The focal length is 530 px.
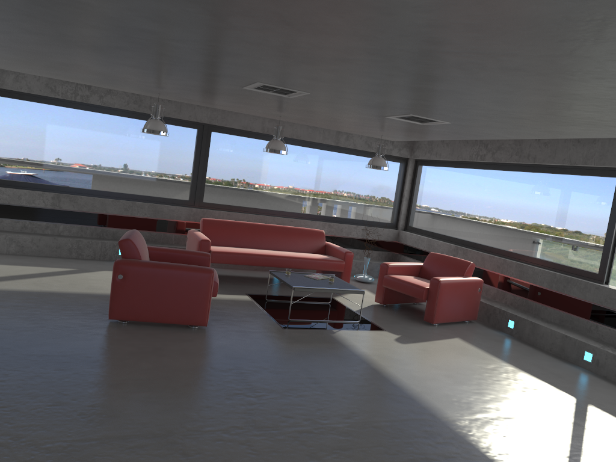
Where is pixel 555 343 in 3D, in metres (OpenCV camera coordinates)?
(3.16, 1.44, 6.80)

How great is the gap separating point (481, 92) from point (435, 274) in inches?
175

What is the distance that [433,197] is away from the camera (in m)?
10.4

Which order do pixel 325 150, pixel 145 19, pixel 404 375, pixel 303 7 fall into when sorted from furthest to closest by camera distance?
pixel 325 150
pixel 404 375
pixel 145 19
pixel 303 7

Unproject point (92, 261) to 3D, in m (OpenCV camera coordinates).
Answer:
(-3.40, 0.48, 8.43)

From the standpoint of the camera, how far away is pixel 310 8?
107 inches

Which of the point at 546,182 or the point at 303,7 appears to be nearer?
the point at 303,7

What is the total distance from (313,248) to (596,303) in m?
4.47

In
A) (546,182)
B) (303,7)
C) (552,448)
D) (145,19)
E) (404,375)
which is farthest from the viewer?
(546,182)

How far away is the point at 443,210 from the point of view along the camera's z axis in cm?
1009

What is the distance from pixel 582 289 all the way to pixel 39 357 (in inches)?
250

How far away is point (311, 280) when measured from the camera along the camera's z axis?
7.19 metres

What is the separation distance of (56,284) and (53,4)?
4.32 meters

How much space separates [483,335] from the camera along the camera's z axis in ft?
23.9

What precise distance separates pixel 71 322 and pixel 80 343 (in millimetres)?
633

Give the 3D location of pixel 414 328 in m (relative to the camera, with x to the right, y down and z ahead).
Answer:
(1.43, 1.30, 7.14)

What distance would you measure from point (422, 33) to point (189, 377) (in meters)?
3.22

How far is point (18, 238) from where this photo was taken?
8.13 meters

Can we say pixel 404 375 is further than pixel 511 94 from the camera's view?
Yes

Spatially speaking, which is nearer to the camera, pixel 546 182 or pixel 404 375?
pixel 404 375

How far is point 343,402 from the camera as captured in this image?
173 inches

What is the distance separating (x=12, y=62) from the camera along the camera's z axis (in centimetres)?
633

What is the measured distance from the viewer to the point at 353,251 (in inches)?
423
